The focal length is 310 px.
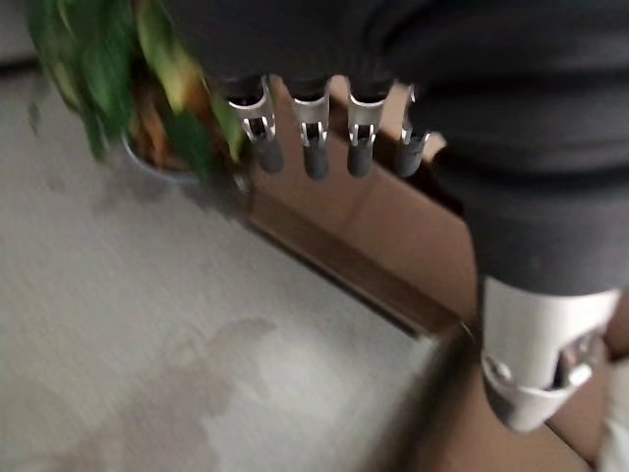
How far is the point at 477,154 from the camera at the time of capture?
66 millimetres

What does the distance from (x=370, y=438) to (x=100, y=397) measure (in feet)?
1.692

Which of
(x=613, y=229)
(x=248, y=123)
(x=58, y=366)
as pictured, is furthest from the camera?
(x=58, y=366)

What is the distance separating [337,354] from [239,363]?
0.676ft

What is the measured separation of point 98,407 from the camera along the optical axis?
1.824 ft

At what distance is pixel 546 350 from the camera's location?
0.088 m

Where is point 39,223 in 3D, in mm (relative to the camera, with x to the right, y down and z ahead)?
(-601, -64, 656)

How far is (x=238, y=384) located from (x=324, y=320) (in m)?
0.218

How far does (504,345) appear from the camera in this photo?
0.318 feet

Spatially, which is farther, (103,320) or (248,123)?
(103,320)

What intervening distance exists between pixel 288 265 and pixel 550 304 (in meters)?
0.647

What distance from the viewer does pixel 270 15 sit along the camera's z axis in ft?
0.209

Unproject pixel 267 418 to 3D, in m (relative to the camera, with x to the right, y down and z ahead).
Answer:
(-0.104, 0.321, 0.602)

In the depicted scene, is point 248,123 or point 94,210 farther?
point 94,210

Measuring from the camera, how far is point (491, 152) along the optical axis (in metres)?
0.062

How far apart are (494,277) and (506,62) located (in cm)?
5.7

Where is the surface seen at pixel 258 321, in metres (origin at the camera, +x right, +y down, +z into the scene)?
(-0.134, 0.145, 0.660)

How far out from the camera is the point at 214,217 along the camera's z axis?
2.374 ft

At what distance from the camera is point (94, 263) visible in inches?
25.41

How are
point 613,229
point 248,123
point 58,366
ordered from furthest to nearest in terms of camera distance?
point 58,366, point 248,123, point 613,229

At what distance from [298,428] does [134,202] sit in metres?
0.608

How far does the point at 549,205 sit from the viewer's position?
60 mm

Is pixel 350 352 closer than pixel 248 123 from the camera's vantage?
No
